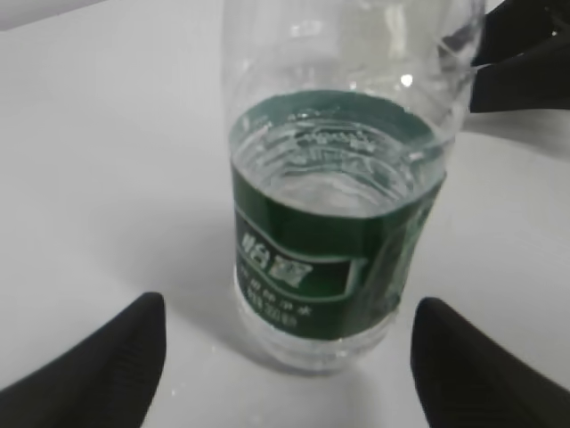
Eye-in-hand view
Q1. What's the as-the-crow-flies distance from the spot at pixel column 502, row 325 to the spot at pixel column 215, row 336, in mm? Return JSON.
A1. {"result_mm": 107}

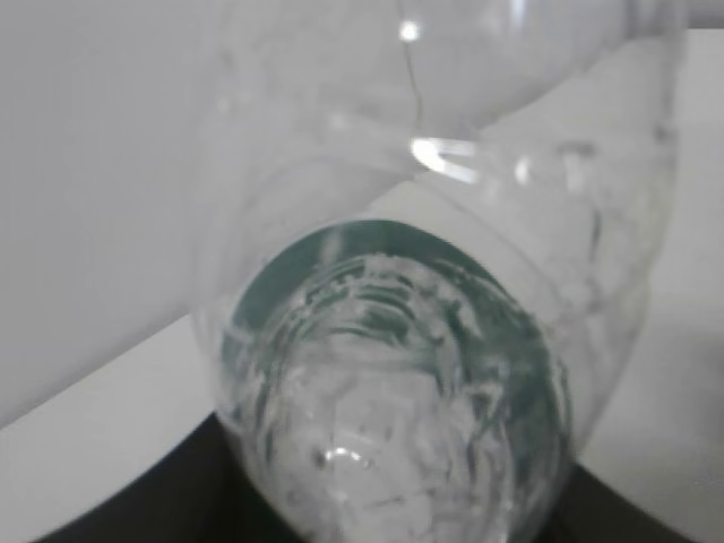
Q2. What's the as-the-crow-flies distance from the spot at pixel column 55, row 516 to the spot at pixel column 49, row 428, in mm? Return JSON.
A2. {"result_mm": 64}

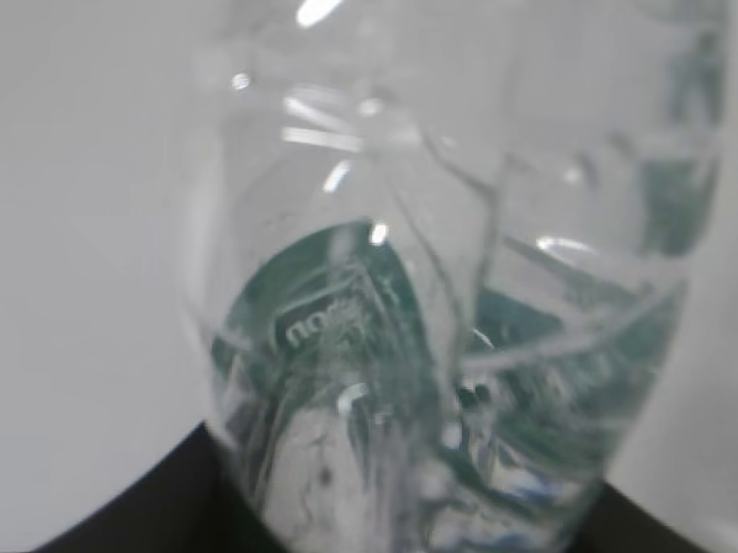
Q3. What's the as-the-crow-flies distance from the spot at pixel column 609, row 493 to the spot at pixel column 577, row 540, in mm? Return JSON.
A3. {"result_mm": 12}

